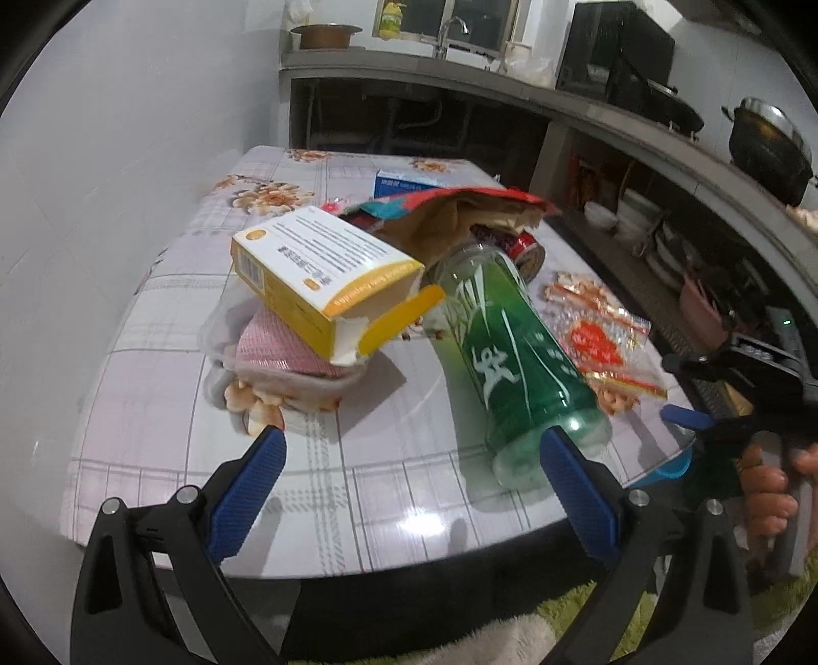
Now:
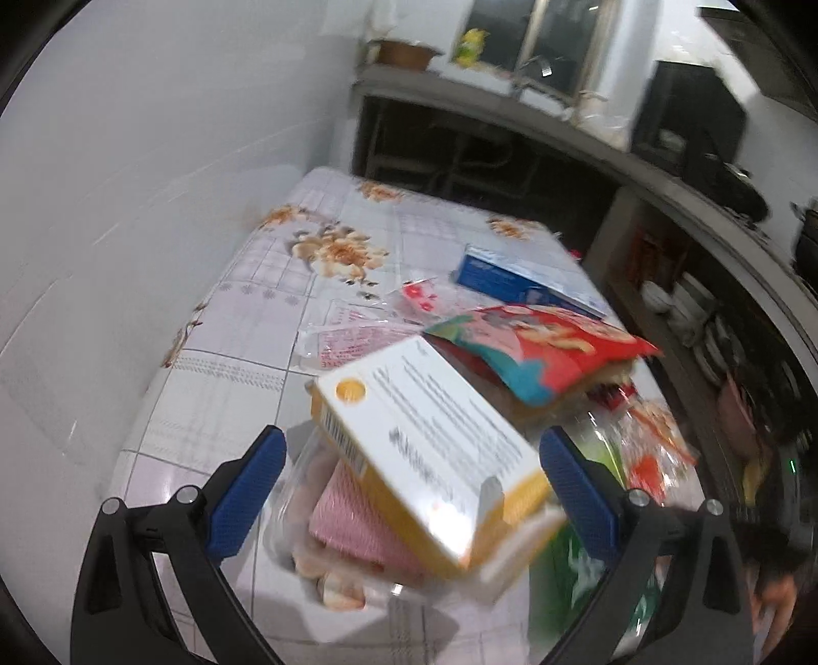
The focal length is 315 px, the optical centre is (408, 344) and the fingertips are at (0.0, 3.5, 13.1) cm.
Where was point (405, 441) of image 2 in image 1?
[289, 250]
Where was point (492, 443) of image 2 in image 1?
[359, 246]
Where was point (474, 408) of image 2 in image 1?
[347, 232]
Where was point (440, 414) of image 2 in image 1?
[319, 236]
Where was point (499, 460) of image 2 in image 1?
[364, 254]
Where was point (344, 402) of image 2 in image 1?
[250, 240]
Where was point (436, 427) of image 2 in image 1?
[315, 242]
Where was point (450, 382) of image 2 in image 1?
[331, 222]
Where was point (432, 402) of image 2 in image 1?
[314, 232]
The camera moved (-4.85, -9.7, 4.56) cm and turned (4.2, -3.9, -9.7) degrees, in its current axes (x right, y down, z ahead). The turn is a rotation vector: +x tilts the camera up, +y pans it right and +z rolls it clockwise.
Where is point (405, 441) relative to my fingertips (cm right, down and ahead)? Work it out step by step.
In image 1: (289, 250)
Lens distortion: too large to triangulate
Depth ≈ 13.6 cm
Right of the camera = (x - centre x) · depth / focal length = (405 - 408) · 13.6 / 315 = -0.1 cm
Down from the camera = (y - centre y) · depth / focal length = (441 - 344) · 13.6 / 315 = 4.2 cm
From the fingertips = (right, down, depth) - fingertips = (-0.1, 4.2, 13.6) - (0.0, 3.5, 13.1) = (-0.1, 0.7, 0.5) cm
Between the fingers? yes
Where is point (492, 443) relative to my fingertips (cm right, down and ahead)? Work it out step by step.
In image 1: (359, 246)
Lens distortion: small
With the camera's turn undone = (359, 246) rotated by (-4.2, 3.9, 9.7) degrees = (396, 266)
Parallax in y = 266 - 443 = -177 px
Pixels from centre = 266 - 344 = -78 px
Depth = (focal length · move down - pixels from centre · move ahead) / parallax = (315 · (-9.7) - (-78) · 4.56) / (-177) = (-3055.5 - (-355.68)) / (-177) = -2699.82 / (-177) = 15.3 cm
Right of the camera ≈ 4.3 cm
Down from the camera ≈ 5.1 cm
From the fingertips = (right, down, depth) - fingertips = (4.3, 5.1, 15.3) - (0.0, 3.5, 13.1) = (4.3, 1.6, 2.2) cm
Between the fingers? no
